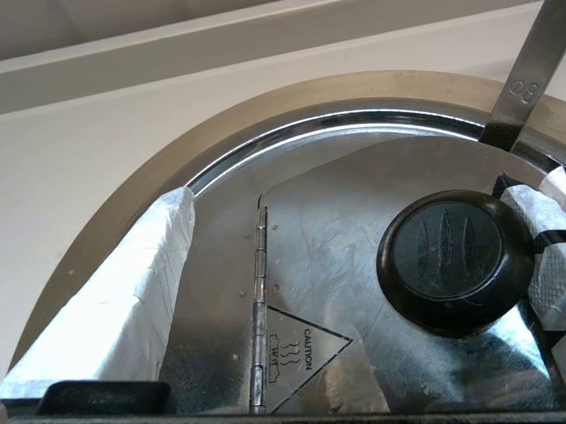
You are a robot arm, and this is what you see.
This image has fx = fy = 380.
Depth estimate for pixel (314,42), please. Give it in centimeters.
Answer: 25.2 centimeters
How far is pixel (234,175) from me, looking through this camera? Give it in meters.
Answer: 0.197 meters
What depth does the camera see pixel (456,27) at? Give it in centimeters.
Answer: 24.1 centimeters
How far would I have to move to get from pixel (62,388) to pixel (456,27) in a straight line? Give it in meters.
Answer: 0.278 meters
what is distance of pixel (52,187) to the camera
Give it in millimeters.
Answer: 230 millimeters
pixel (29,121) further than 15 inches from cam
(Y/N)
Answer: N
